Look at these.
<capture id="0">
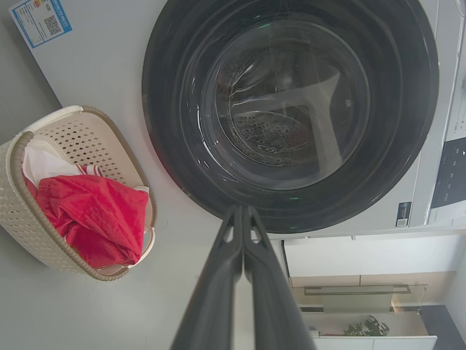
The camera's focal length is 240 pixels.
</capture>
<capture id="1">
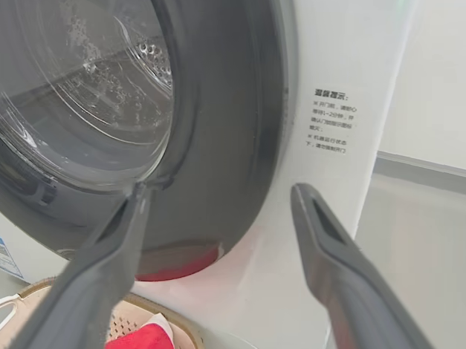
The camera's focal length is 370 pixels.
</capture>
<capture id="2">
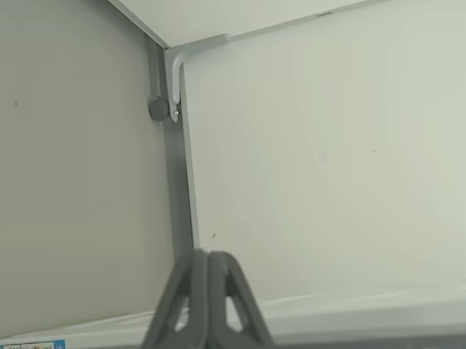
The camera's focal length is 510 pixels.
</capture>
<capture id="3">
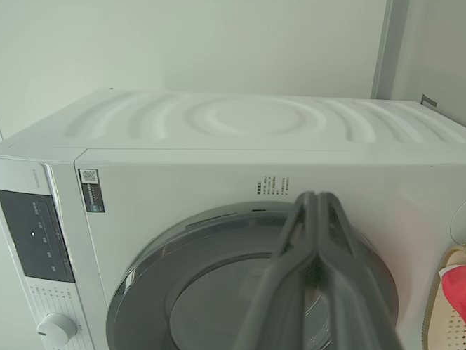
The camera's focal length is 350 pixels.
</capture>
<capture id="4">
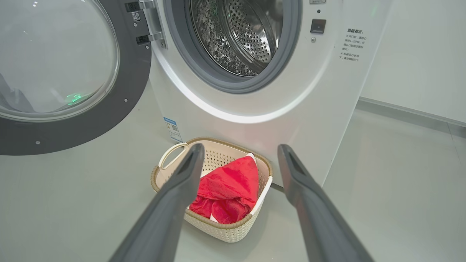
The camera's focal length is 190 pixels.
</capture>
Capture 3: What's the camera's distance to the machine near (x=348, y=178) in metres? 0.460 meters.
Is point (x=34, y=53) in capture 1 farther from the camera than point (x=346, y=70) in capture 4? Yep.
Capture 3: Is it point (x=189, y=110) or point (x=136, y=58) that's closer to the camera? Point (x=189, y=110).
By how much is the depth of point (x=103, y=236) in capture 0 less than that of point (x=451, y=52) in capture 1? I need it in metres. 0.344 meters.
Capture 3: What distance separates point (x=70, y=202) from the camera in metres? 0.493 meters.
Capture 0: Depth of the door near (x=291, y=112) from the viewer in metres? 0.443 meters.
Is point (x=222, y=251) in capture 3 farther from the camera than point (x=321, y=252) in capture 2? Nope.
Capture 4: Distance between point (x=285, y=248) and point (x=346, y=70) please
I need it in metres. 0.399 meters.
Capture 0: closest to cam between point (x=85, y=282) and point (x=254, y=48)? Point (x=254, y=48).
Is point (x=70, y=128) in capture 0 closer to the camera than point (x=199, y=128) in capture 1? Nope.
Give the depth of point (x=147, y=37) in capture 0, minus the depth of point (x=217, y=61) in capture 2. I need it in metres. -0.685 meters.
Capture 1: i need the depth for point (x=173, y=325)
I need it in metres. 0.431 meters.
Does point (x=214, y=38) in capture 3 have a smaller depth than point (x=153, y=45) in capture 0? Nope.
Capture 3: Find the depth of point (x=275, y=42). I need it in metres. 0.962 meters.
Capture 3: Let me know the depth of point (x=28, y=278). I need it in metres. 0.558 meters.
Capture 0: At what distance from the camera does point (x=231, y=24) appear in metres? 0.355 meters.
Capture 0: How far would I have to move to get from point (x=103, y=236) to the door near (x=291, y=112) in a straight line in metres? 0.392 meters.
